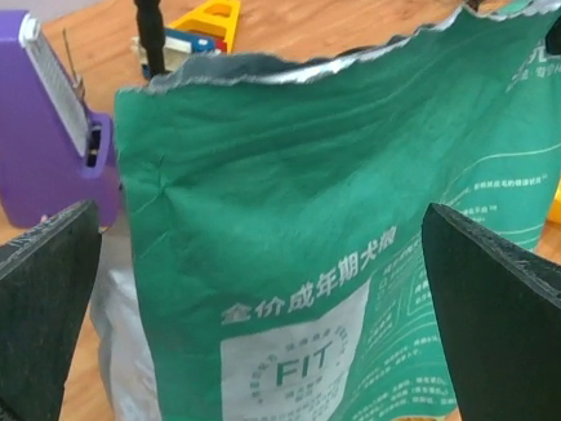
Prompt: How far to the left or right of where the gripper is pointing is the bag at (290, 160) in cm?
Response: About 0.7cm to the right, I think.

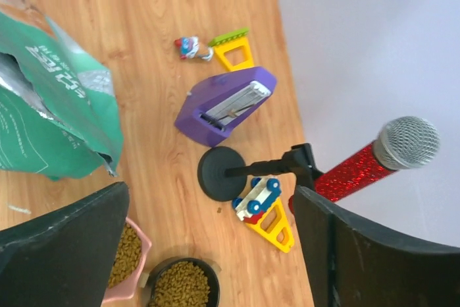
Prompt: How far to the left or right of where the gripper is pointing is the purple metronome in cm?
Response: About 1.4cm to the right, I think.

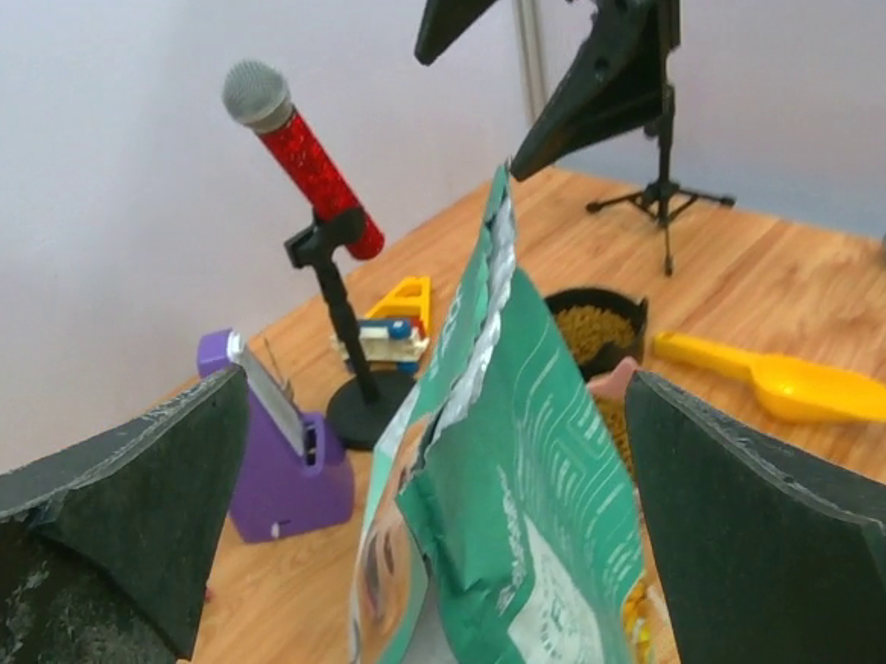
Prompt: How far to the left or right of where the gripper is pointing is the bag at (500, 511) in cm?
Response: About 2.1cm to the right, I think.

